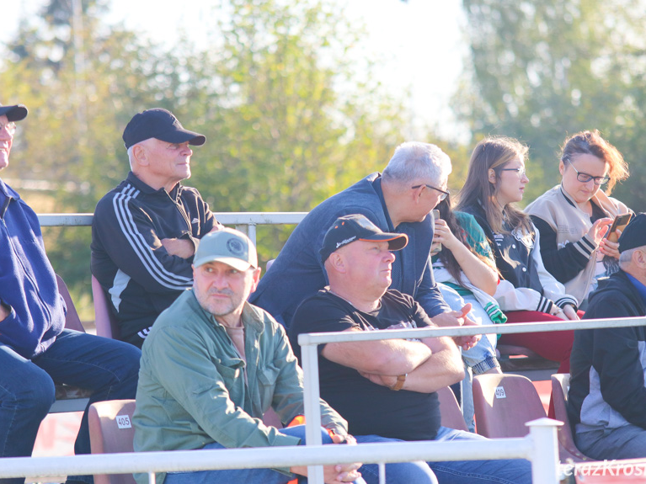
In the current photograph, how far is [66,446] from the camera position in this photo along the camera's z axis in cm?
877

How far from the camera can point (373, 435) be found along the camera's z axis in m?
5.98

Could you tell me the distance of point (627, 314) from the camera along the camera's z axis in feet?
23.2

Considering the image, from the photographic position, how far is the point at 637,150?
29468 mm

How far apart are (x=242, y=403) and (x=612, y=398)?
6.54 ft

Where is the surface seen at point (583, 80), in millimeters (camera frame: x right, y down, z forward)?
(7818, -4858, 50954)

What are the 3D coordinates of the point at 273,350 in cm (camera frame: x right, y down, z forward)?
(-17, 38, 591)

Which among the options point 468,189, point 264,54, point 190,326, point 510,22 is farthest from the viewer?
point 510,22

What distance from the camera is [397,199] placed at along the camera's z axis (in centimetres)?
758

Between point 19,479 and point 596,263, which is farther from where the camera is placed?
point 596,263

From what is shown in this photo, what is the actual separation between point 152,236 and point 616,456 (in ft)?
7.33

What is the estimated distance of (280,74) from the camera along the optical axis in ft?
109

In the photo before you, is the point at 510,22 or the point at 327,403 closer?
the point at 327,403

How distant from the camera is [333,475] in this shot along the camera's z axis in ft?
16.7

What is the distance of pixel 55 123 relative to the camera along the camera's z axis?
49.5 m

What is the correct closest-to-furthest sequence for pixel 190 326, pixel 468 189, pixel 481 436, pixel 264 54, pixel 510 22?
pixel 190 326, pixel 481 436, pixel 468 189, pixel 264 54, pixel 510 22

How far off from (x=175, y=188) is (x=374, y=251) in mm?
2142

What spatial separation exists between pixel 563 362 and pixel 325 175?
84.7 feet

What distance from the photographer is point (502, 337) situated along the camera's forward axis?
30.3 feet

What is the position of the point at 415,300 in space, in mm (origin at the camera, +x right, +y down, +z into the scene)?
(400, 255, 7334)

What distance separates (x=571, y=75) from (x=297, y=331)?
50639 mm

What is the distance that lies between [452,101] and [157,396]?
50858 millimetres

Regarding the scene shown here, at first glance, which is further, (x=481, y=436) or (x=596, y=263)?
(x=596, y=263)
